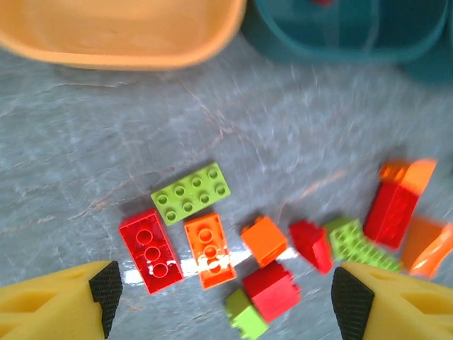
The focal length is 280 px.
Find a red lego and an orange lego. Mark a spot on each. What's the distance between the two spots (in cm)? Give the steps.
Red lego: at (148, 244), depth ≈ 23.1 cm
Orange lego: at (207, 239), depth ≈ 24.9 cm
Offset across the image ≈ 4.7 cm
Depth offset = 24.9 − 23.1 = 1.8 cm
Straight-line distance = √(offset across the image² + depth offset²) = √(4.7² + 1.8²) = 5.0 cm
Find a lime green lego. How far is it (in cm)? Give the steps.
Location: (200, 189)
Opposite edges: (183, 178), (199, 211)
Size in pixels = √((199 − 183)² + (211 − 178)²) = 37 px
Actual size ≈ 3.2 cm
Depth = focal length × actual size / size in pixels = 280 × 3.2 / 37 = 24.2 cm
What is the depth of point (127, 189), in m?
0.239
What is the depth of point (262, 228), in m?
0.253
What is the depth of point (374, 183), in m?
0.296
